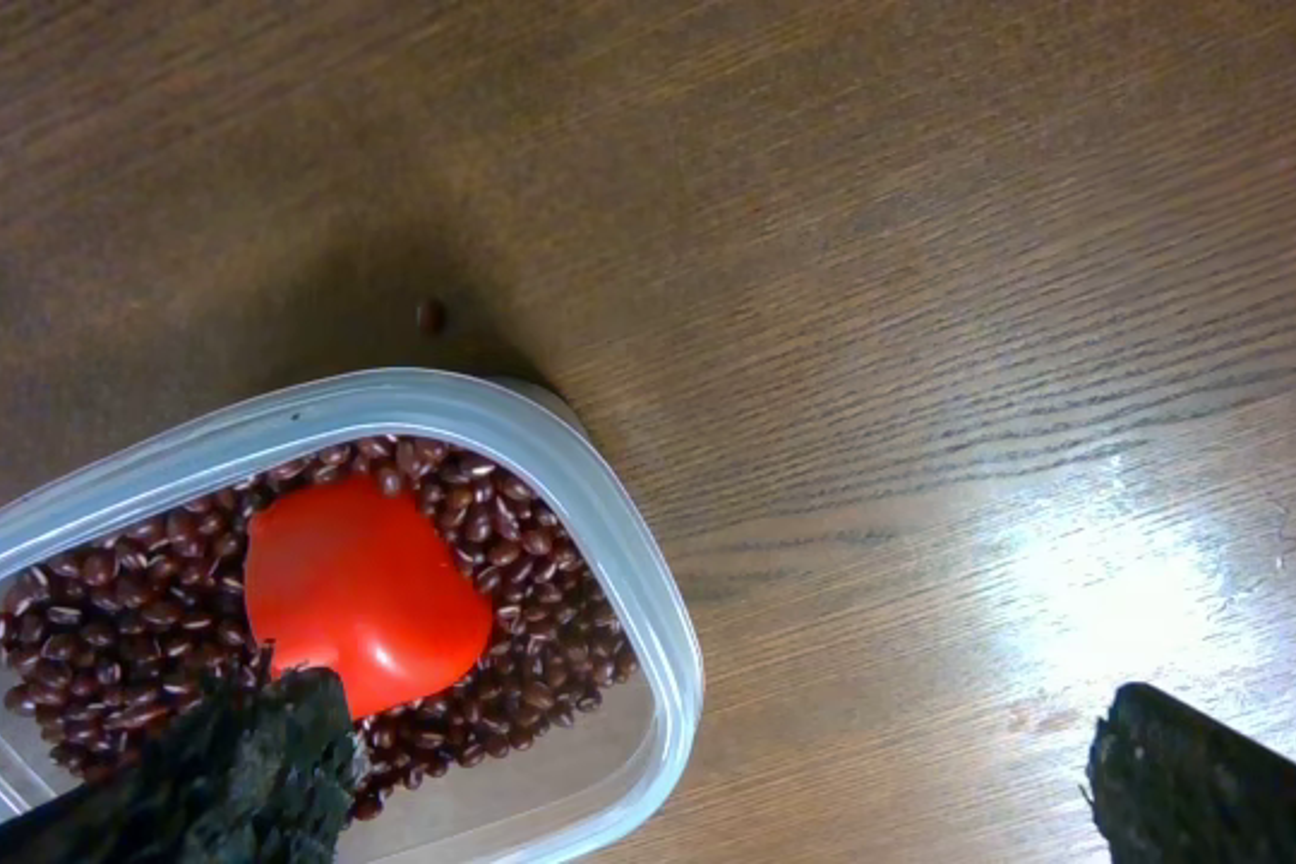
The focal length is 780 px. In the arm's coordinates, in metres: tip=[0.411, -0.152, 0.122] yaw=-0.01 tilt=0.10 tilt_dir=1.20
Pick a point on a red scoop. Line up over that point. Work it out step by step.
Red scoop: pixel (356, 596)
Where the gripper would land: (720, 404)
Gap right in the image ≈ -0.080 m
Gap up in the image ≈ -0.026 m
Image right, in the arm's axes = (cos(yaw), sin(yaw)) = (cos(-0.01), sin(-0.01)) = (1.000, -0.010)
Image up, in the arm's axes = (-sin(yaw), cos(yaw)) = (0.010, 1.000)
Move = gap right × image right + gap up × image up = -0.080 × (1.000, -0.010) + (-0.026) × (0.010, 1.000) = (-0.080, -0.025) m
Goal = tip + move = (0.411, -0.152) + (-0.080, -0.025) = (0.331, -0.177) m
Length of the move = √((-0.080)² + (-0.025)²) = 0.084 m
Lined up before the move (within 0.02 m)? 0.084 ≥ 0.02, so no
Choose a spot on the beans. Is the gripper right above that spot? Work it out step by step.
Beans: pixel (514, 610)
Where the gripper would land: (720, 404)
Gap right in the image ≈ -0.051 m
Gap up in the image ≈ -0.041 m
Image right, in the arm's axes = (cos(yaw), sin(yaw)) = (cos(-0.01), sin(-0.01)) = (1.000, -0.010)
Image up, in the arm's axes = (-sin(yaw), cos(yaw)) = (0.010, 1.000)
Move = gap right × image right + gap up × image up = -0.051 × (1.000, -0.010) + (-0.041) × (0.010, 1.000) = (-0.051, -0.040) m
Goal = tip + move = (0.411, -0.152) + (-0.051, -0.040) = (0.360, -0.192) m
Length of the move = √((-0.051)² + (-0.040)²) = 0.065 m
Lined up (within 0.02 m)? 0.065 ≥ 0.02, so no
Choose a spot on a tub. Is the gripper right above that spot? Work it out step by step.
Tub: pixel (654, 598)
Where the gripper would land: (720, 404)
Gap right in the image ≈ -0.014 m
Gap up in the image ≈ -0.019 m
Image right, in the arm's axes = (cos(yaw), sin(yaw)) = (cos(-0.01), sin(-0.01)) = (1.000, -0.010)
Image up, in the arm's axes = (-sin(yaw), cos(yaw)) = (0.010, 1.000)
Move = gap right × image right + gap up × image up = -0.014 × (1.000, -0.010) + (-0.019) × (0.010, 1.000) = (-0.014, -0.019) m
Goal = tip + move = (0.411, -0.152) + (-0.014, -0.019) = (0.397, -0.171) m
Length of the move = √((-0.014)² + (-0.019)²) = 0.024 m
Lined up (within 0.02 m)? 0.024 ≥ 0.02, so no
